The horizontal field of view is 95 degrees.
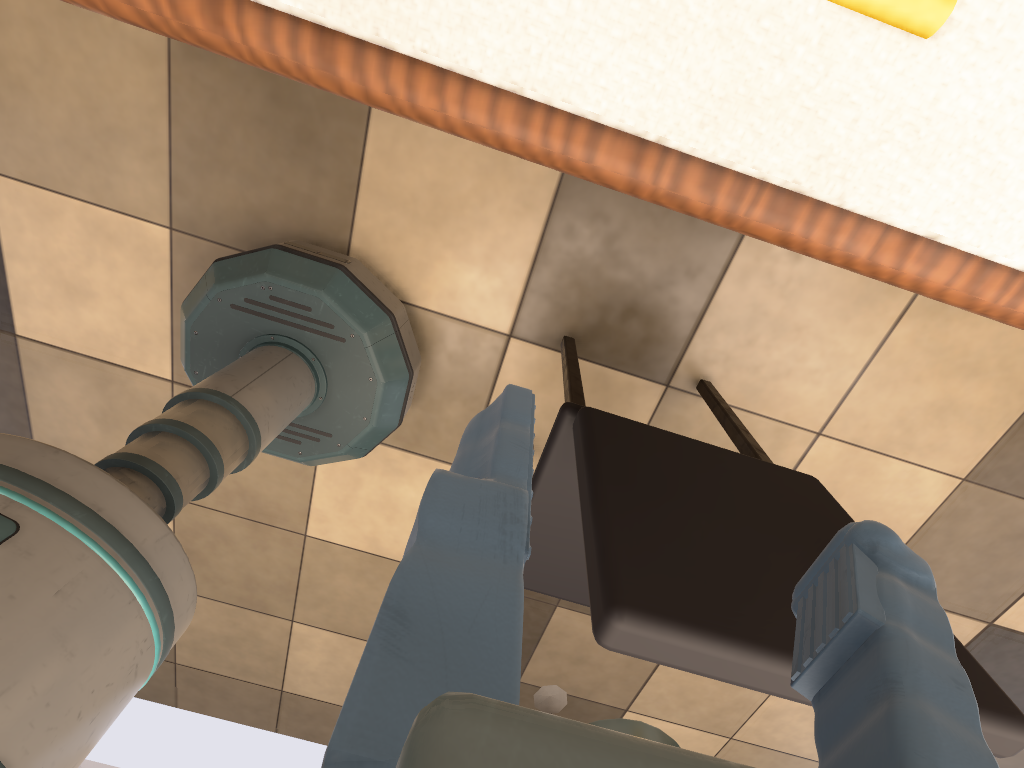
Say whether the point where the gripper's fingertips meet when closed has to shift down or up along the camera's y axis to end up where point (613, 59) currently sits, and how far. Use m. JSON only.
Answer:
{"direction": "up", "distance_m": 0.187}

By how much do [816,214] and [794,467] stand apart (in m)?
1.175

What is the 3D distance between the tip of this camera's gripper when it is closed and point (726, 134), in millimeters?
219

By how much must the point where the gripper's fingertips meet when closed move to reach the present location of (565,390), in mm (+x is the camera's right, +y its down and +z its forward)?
(99, -4, 741)

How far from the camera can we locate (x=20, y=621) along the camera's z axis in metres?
0.373

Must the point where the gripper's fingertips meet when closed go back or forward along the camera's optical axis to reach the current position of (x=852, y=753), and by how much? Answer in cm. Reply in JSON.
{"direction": "back", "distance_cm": 6.7}

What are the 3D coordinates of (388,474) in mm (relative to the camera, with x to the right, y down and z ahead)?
(-359, 263, 1355)

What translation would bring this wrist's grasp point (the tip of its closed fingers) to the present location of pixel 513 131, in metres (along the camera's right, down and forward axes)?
(-0.003, -0.165, 0.125)

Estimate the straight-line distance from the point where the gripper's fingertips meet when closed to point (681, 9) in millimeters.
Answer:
236

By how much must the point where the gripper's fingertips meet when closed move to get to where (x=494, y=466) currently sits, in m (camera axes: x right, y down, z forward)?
(-0.007, 0.002, -0.048)

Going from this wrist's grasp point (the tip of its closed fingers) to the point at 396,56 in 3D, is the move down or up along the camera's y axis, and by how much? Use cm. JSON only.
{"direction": "up", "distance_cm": 20.1}

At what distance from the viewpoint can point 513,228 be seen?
1.047 metres

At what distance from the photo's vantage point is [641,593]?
40.0cm

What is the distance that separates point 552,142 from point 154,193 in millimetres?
1195

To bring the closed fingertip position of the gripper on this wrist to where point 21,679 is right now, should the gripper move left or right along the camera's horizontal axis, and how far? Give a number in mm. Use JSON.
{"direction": "left", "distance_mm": 386}

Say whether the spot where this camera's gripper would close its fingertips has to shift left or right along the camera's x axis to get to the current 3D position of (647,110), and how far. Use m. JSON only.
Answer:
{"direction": "right", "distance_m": 0.070}

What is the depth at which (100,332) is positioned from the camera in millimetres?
1227

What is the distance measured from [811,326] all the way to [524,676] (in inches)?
58.58

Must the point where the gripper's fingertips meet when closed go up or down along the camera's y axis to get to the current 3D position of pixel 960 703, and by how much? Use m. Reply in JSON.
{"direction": "down", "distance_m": 0.040}

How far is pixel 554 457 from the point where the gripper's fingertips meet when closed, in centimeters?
62.3
